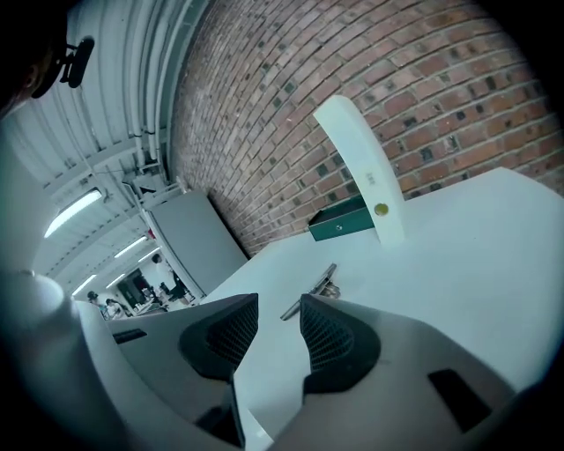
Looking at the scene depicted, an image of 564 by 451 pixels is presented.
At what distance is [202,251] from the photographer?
1.00 metres

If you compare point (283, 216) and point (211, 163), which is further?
point (211, 163)

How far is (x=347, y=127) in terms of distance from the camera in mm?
193

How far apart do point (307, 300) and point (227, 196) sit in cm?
109.3

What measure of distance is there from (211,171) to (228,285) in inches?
36.36

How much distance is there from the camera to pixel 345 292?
225mm

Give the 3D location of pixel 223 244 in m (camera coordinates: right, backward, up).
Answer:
(-0.507, -1.129, -0.162)

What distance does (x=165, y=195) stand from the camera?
4.423 ft

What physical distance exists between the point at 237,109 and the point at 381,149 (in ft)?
2.42

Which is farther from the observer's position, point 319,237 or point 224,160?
point 224,160

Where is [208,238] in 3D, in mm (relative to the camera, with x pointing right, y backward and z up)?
(-615, -1060, -103)

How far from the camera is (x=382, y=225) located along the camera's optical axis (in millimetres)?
242

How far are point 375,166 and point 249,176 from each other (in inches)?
27.70

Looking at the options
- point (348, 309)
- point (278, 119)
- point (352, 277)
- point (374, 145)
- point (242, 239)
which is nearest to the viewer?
point (348, 309)

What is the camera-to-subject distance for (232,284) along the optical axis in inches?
24.49

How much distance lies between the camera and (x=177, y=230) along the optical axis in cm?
91.1

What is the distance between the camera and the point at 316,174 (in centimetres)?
52.7
